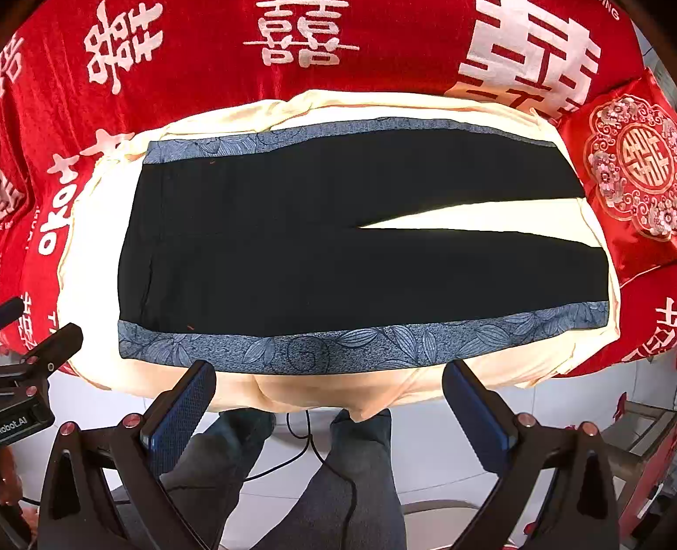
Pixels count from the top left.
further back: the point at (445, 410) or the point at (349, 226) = point at (445, 410)
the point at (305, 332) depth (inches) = 13.4
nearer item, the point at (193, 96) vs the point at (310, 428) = point at (193, 96)
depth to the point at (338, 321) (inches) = 13.4
